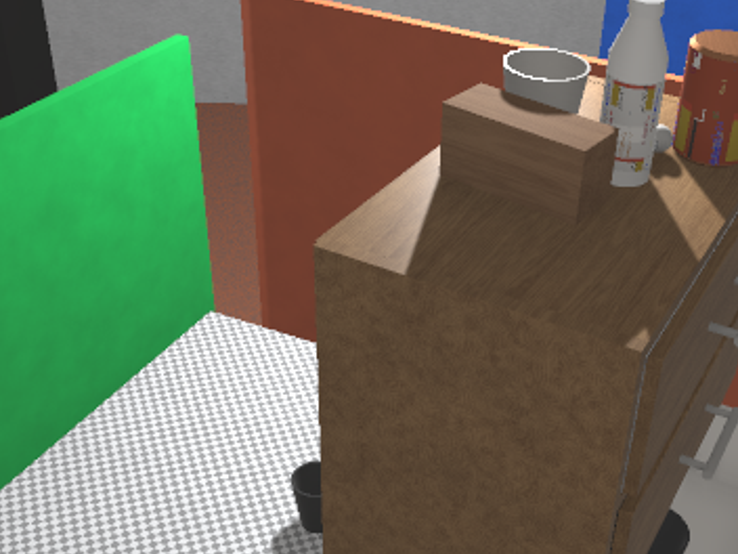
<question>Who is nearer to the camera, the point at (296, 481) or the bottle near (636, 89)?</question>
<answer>the bottle near (636, 89)</answer>
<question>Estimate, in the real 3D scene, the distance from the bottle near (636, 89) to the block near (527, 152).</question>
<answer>around 11.1 cm</answer>
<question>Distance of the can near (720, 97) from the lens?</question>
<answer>around 93.8 cm</answer>
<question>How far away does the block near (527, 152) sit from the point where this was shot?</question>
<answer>around 88.3 cm</answer>
